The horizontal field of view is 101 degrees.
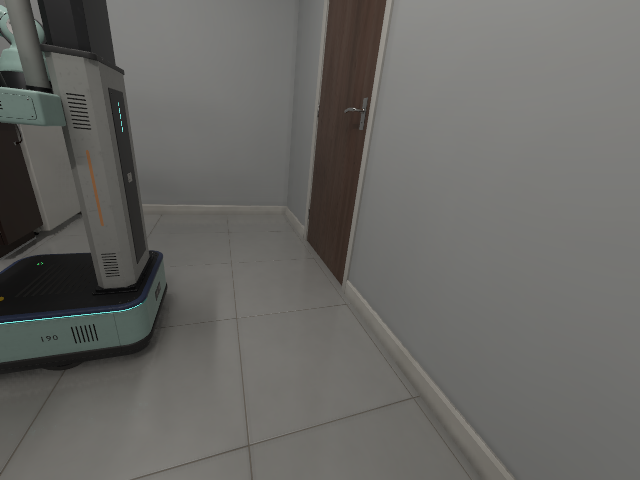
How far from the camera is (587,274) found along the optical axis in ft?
1.79

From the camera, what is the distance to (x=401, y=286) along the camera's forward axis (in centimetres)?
111.8

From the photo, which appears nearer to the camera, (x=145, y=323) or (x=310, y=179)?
(x=145, y=323)

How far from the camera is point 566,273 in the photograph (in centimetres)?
57.9

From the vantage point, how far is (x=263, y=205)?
2.92 meters

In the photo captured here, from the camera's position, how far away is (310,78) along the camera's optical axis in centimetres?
212.0

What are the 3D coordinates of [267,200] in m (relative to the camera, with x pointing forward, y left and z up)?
(2.917, 0.578, 0.435)

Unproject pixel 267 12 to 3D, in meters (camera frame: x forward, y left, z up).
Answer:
(2.294, 0.454, 1.968)

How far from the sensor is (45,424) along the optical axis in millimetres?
789

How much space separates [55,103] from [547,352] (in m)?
1.40

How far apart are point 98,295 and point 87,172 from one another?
44.0 centimetres

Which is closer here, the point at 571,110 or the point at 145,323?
the point at 571,110

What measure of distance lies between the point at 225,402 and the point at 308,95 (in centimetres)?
217.1

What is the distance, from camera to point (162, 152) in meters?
2.42

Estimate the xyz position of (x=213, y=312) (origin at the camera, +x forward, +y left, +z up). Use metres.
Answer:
(1.335, 0.536, -0.365)

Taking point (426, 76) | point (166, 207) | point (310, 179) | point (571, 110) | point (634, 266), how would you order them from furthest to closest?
point (166, 207)
point (310, 179)
point (426, 76)
point (571, 110)
point (634, 266)

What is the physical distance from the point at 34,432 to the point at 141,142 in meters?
2.25

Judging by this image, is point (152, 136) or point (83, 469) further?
point (152, 136)

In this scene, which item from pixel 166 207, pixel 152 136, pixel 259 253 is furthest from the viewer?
pixel 166 207

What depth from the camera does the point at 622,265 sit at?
19.59 inches

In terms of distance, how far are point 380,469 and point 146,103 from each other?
113.22 inches

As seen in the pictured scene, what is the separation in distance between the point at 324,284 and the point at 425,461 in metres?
1.02

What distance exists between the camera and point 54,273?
1.06m
